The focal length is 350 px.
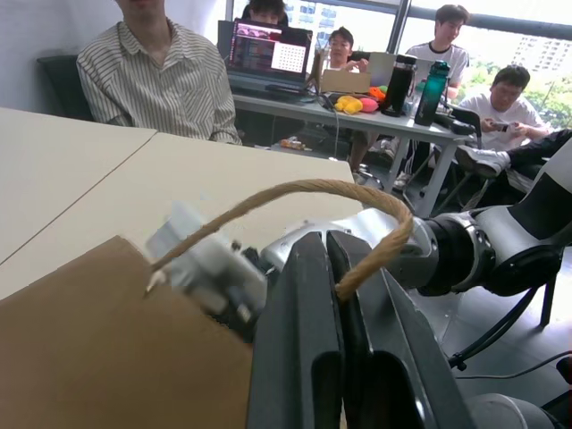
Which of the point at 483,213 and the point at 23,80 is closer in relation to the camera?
the point at 483,213

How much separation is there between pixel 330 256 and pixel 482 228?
0.881ft

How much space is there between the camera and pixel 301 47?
45.80 inches

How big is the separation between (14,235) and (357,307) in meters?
0.432

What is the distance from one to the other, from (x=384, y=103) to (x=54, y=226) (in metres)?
1.113

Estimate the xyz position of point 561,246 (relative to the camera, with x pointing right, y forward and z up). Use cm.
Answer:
(22.3, 28.0, -2.5)

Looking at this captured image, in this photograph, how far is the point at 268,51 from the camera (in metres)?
1.207

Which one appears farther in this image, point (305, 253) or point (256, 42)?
point (256, 42)

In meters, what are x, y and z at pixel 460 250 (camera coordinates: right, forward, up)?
(0.143, 0.287, -0.029)

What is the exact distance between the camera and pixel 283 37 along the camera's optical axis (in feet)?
3.844

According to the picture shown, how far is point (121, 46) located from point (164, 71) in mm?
118

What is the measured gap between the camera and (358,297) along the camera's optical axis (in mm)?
66

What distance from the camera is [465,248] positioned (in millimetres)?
288

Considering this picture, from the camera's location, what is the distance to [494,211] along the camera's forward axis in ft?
1.029

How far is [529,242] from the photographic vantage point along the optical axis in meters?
0.281

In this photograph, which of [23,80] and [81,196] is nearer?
[81,196]

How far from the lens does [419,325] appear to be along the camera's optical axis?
0.062 meters

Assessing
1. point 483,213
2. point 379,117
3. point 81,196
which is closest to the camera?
point 483,213

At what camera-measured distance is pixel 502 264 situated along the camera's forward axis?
0.286 meters

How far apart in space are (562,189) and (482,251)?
75mm

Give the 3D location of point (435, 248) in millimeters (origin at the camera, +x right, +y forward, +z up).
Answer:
(118, 277, -26)

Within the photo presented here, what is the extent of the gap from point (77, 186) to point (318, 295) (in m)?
0.510

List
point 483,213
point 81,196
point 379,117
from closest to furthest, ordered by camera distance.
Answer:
point 483,213 < point 81,196 < point 379,117
